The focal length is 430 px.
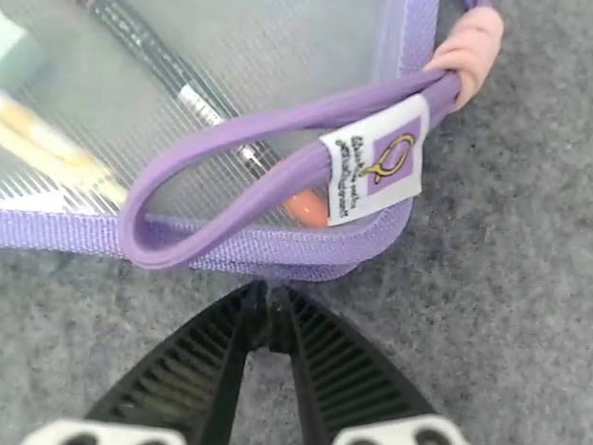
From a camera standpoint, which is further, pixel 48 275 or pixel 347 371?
pixel 48 275

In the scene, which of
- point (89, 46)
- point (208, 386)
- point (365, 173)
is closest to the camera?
point (208, 386)

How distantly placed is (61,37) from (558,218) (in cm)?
17.2

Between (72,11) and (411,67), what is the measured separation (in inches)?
4.25

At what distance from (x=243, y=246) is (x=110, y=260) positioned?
0.042 meters

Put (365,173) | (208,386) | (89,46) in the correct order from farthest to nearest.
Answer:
(89,46) > (365,173) > (208,386)

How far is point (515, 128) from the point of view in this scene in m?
0.148

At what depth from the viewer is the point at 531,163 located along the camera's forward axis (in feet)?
0.482

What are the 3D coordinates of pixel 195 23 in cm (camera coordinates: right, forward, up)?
(-3.3, 14.2, 6.5)

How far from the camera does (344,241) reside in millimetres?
123

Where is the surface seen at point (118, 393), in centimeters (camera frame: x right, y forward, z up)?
(-3.4, 8.4, -3.3)

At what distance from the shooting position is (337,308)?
0.445 ft

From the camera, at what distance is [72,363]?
0.412 ft

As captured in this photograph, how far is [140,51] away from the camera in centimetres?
13.9

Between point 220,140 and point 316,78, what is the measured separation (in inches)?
1.99

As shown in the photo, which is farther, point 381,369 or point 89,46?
point 89,46

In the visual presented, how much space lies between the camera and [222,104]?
0.459 feet

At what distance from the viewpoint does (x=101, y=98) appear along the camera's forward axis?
0.448 ft

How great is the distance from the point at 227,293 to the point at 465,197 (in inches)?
3.30

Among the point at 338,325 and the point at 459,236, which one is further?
the point at 459,236

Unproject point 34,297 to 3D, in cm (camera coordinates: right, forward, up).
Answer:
(-7.6, 12.7, -2.2)

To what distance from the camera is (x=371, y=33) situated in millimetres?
147

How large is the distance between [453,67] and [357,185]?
43 millimetres
